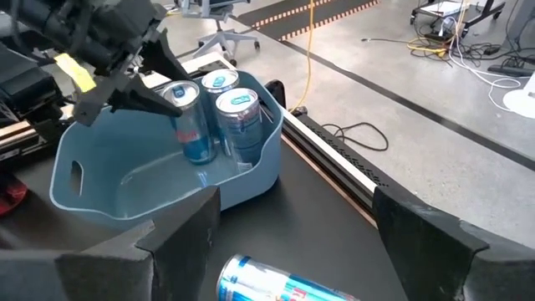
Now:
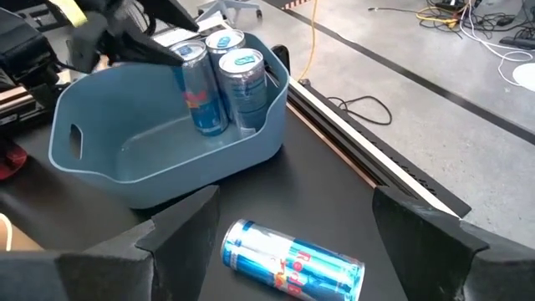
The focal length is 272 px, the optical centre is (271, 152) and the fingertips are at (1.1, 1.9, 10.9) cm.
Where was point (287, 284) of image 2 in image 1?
out of view
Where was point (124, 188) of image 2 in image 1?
[122, 224]
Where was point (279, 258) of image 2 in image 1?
[275, 295]
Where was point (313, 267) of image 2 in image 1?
out of view
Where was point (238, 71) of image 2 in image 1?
[234, 111]
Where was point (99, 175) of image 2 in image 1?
[98, 212]
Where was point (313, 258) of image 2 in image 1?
[308, 295]
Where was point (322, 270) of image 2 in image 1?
out of view
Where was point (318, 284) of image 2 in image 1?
out of view
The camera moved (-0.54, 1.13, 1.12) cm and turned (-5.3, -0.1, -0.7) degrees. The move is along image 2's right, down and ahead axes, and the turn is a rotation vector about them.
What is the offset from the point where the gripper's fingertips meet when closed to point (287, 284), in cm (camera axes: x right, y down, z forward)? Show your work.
In image 1: out of view, so can't triangulate
Estimated depth ≈ 25.4 cm
Right of the camera ≈ 1.6 cm
Down from the camera ≈ 12.5 cm
From the fingertips = (right, down, depth) − fingertips = (1.6, 12.5, 25.4) − (1.1, 1.9, 10.9) = (0.5, 10.6, 14.5) cm
Would closing now pinch that exact spot? no
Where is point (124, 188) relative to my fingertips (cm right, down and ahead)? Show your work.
In image 1: (122, 224)
Lens distortion: small
Without the rotation = (122, 224) rotated by (5.3, 0.1, 0.7) degrees = (125, 196)
Parallax in y = 196 − 188 = 8 px, too small to triangulate
Estimated depth ≈ 30.2 cm
Right of the camera = (x − centre x) × depth / focal length = (124 − 271) × 30.2 / 272 = -16.3 cm
Down from the camera = (y − centre y) × depth / focal length = (188 − 152) × 30.2 / 272 = 4.0 cm
From the fingertips = (right, down, depth) − fingertips = (-16.3, 4.0, 30.2) − (1.1, 1.9, 10.9) = (-17.4, 2.1, 19.3) cm
Would closing now pinch that exact spot? no
